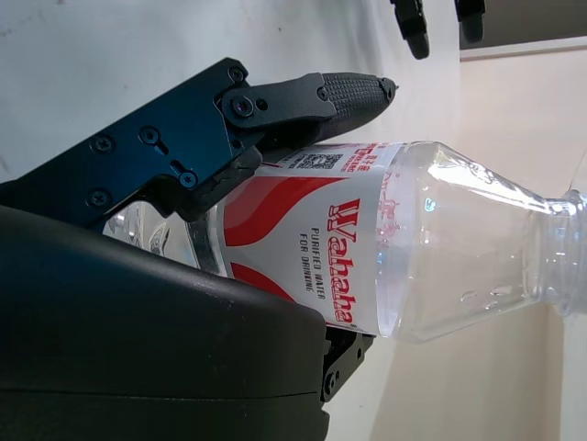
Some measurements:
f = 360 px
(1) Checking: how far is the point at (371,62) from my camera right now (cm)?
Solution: 38.7 cm
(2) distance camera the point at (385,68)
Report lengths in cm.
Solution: 42.7 cm
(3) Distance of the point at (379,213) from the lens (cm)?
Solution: 8.6 cm
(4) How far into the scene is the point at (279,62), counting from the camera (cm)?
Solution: 24.3 cm
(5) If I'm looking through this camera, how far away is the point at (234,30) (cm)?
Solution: 20.3 cm
